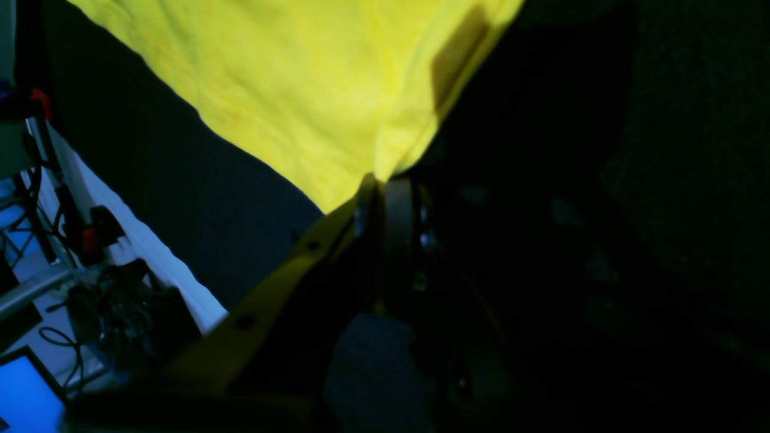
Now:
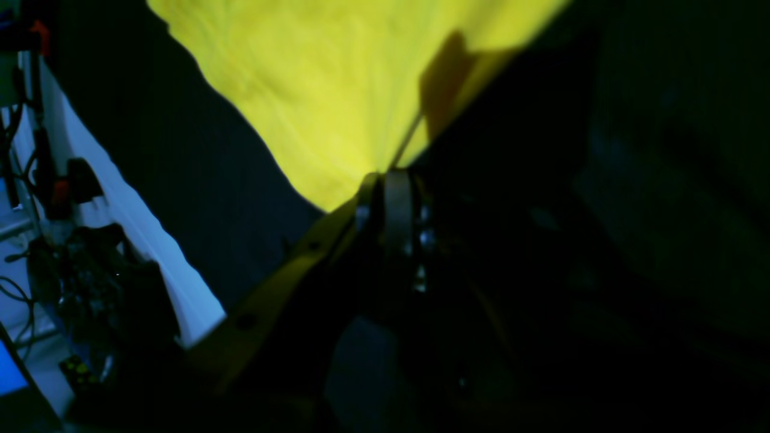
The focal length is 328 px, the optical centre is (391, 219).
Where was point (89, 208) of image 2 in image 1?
[116, 249]
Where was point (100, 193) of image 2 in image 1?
[122, 234]
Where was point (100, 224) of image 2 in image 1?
[127, 261]
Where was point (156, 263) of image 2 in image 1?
[176, 288]
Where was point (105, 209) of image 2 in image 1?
[129, 247]
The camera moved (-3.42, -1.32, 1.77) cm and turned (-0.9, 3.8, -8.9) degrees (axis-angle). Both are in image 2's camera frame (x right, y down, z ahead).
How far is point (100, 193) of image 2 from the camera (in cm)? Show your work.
In image 1: (122, 234)
Lens distortion: small
With the camera's turn undone = (122, 234) rotated by (0.9, -3.8, 8.9) degrees = (85, 184)
Disparity in x = 85 - 100 = -15 px
Pixels from centre = 85 - 391 = -306 px
Depth = (focal length · move right - pixels from centre · move ahead) / disparity = (328 · (-3.42) - (-306) · 1.77) / (-15) = (-1121.76 - (-541.62)) / (-15) = -580.14 / (-15) = 38.7 cm
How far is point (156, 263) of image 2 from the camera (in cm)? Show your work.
In image 1: (176, 288)
Lens distortion: small
With the camera's turn undone = (176, 288) rotated by (0.9, -3.8, 8.9) degrees = (136, 249)
Disparity in x = 136 - 156 = -20 px
Pixels from centre = 136 - 391 = -255 px
Depth = (focal length · move right - pixels from centre · move ahead) / disparity = (328 · (-3.42) - (-255) · 1.77) / (-20) = (-1121.76 - (-451.35)) / (-20) = -670.41 / (-20) = 33.5 cm
